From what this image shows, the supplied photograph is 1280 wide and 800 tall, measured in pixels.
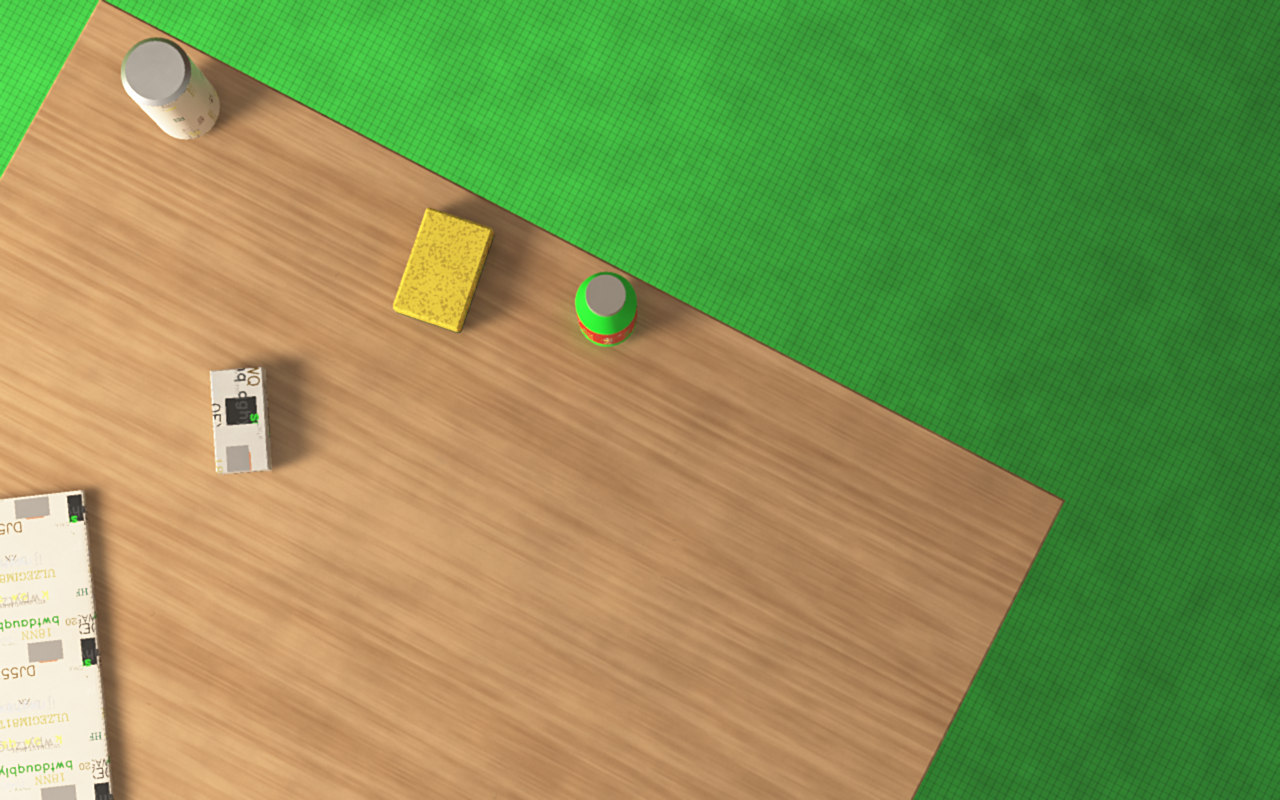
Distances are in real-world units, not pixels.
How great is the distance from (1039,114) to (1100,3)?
0.145 meters

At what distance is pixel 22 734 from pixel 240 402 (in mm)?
311

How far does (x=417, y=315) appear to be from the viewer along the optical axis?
1.904 meters

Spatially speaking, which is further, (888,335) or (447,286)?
(888,335)

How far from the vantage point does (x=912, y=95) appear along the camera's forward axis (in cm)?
269.3

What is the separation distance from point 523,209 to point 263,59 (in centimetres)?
33.8

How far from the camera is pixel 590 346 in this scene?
192.6 cm

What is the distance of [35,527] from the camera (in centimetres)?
190.4

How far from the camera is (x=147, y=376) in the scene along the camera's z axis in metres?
1.924

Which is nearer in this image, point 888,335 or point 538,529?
point 538,529

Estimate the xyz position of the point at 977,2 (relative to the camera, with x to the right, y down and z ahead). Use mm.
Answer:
(379, -446, 2703)

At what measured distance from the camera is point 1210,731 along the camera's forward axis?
8.629ft

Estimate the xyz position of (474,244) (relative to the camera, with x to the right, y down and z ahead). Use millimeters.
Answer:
(-131, -123, 1909)

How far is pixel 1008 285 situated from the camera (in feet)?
8.773

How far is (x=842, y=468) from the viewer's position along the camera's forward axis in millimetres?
1918

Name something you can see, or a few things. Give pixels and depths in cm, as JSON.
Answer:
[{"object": "box", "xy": [241, 420], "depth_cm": 190.0}, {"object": "sponge", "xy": [443, 270], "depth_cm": 190.7}]

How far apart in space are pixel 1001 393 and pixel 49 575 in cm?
116.4
